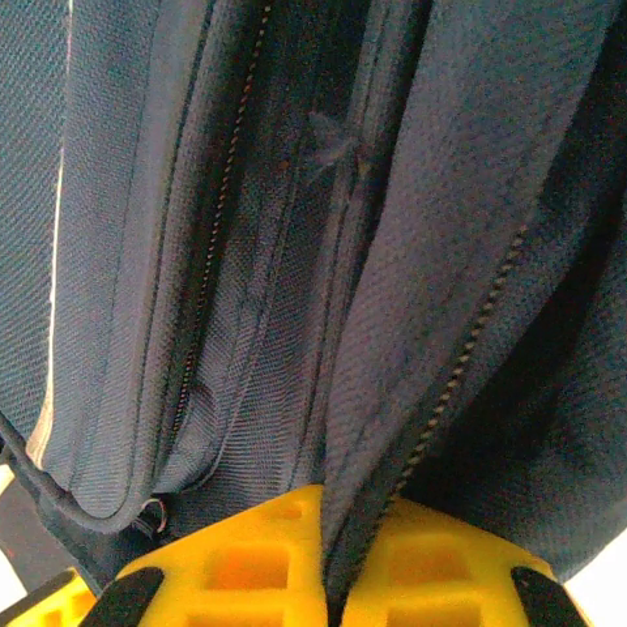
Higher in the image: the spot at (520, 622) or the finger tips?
The finger tips are higher in the image.
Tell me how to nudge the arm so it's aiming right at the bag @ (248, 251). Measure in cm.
You'd go 1.5cm to the left and 4.0cm up.
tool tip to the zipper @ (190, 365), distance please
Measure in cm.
approx 4.3cm
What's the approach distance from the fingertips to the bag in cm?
Around 2.8cm forward.
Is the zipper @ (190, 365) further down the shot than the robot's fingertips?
No.
